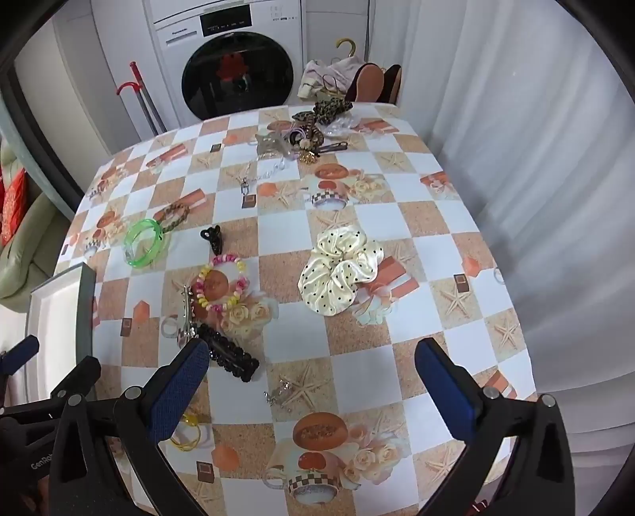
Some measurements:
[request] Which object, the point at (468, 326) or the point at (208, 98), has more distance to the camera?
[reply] the point at (208, 98)
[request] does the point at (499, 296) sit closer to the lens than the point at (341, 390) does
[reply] no
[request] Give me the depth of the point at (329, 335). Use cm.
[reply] 24.7 centimetres
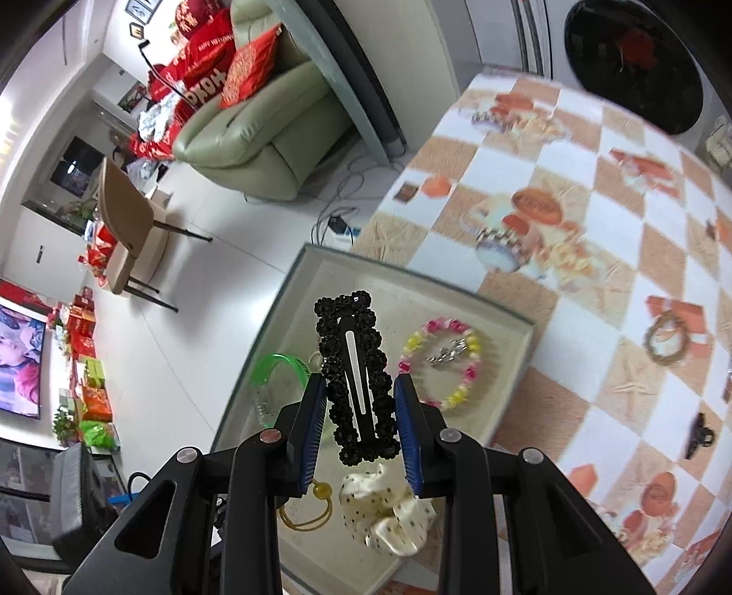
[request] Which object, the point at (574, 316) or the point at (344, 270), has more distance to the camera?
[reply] the point at (344, 270)
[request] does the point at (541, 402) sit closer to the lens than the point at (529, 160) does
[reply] yes
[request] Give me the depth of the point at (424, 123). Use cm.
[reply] 80.5 centimetres
